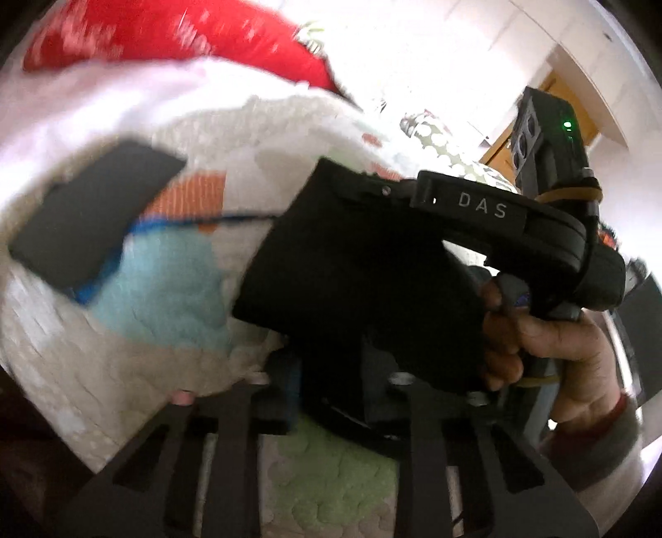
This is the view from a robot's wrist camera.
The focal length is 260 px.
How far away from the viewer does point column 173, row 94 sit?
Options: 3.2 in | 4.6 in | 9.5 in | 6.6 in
9.5 in
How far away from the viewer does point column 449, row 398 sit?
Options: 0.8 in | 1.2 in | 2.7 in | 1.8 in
2.7 in
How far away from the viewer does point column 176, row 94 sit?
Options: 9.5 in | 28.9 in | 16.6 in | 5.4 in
9.5 in
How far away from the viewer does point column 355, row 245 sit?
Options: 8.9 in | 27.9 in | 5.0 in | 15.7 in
5.0 in
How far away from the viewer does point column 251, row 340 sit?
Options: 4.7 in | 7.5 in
4.7 in
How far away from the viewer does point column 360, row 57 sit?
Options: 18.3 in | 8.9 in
18.3 in
